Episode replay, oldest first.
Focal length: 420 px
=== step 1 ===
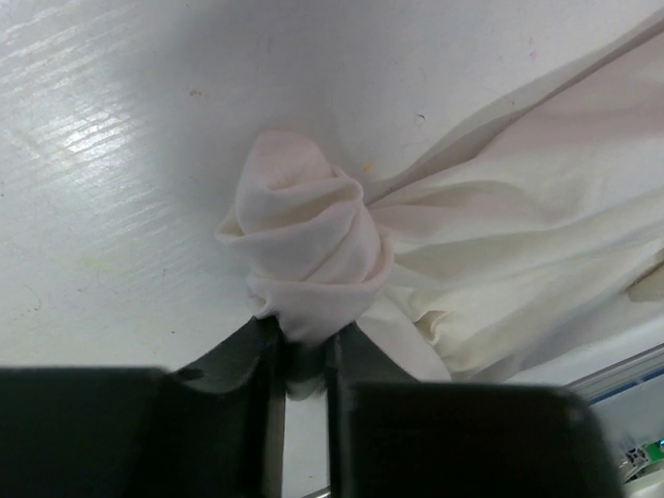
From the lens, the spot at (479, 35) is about 0.110 m away.
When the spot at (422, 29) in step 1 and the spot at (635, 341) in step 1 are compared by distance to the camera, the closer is the spot at (422, 29) in step 1.
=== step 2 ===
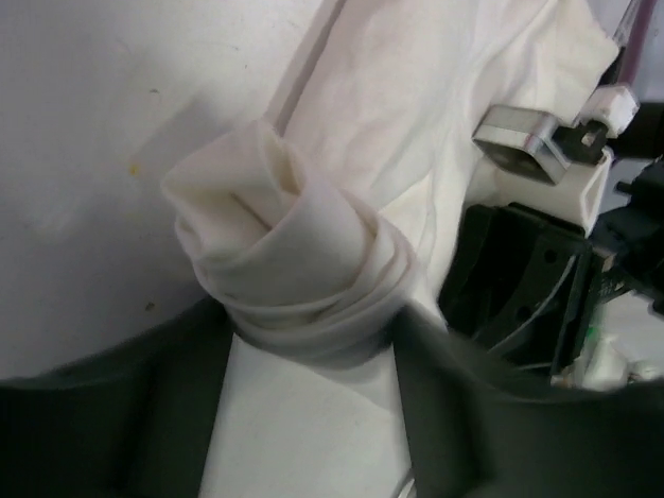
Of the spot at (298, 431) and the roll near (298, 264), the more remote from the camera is the spot at (298, 431).
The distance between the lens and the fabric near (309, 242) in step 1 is 0.110 m.
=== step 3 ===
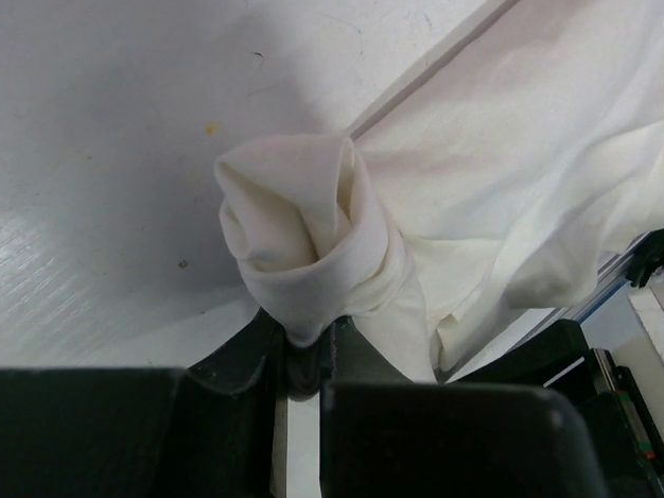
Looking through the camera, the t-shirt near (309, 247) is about 0.116 m away.
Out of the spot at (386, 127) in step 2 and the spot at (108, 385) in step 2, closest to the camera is the spot at (108, 385) in step 2.
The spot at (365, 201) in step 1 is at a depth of 0.141 m.
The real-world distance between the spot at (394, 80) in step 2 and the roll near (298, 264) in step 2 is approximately 0.093 m.
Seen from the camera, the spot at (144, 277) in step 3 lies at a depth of 0.122 m.
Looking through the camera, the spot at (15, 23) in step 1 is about 0.081 m away.
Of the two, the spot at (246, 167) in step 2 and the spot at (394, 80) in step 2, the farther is the spot at (394, 80) in step 2.
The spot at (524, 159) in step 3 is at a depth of 0.160 m.
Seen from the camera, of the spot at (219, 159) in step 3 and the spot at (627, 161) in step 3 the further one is the spot at (627, 161) in step 3.
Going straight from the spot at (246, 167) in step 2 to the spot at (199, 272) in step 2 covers 0.030 m.
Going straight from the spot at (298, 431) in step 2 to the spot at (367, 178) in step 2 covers 0.131 m.
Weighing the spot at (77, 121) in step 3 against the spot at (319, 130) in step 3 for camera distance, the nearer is the spot at (77, 121) in step 3.
